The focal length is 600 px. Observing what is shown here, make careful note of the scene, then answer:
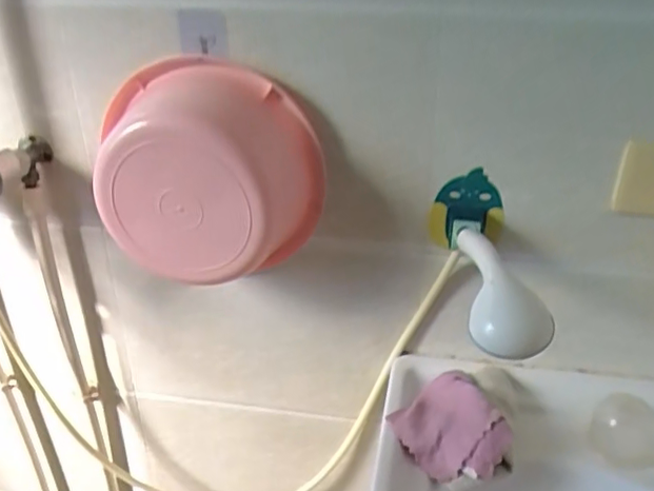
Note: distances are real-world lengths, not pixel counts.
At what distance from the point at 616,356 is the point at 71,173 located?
79.1 cm

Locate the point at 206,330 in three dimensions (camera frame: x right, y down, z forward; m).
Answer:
(-0.193, 0.136, 0.978)

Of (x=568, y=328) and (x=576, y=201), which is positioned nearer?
(x=576, y=201)

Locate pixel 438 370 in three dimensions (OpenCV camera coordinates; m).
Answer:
(0.164, 0.183, 0.880)

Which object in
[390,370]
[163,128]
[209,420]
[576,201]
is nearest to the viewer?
[163,128]

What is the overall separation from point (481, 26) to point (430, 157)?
18.3 centimetres

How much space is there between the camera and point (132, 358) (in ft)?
3.339

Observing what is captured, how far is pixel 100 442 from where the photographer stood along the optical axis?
105.8cm

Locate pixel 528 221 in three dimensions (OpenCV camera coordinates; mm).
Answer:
(256, -30, 761)

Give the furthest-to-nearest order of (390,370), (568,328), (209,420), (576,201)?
(209,420) → (390,370) → (568,328) → (576,201)

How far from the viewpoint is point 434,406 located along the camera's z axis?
0.781 m

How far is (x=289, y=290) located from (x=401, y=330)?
179mm

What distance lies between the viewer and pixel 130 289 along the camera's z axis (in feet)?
3.091

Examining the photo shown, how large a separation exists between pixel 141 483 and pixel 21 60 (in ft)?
2.512

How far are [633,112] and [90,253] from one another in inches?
30.04

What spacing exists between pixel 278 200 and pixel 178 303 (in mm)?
277

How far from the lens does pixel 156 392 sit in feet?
3.420

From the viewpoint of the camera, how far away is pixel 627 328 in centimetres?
81.5

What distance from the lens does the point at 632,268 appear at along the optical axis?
771 mm

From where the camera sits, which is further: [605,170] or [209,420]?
[209,420]

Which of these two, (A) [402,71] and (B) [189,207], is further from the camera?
(A) [402,71]

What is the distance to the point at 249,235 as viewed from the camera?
0.708 meters

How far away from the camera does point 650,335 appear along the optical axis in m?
0.814
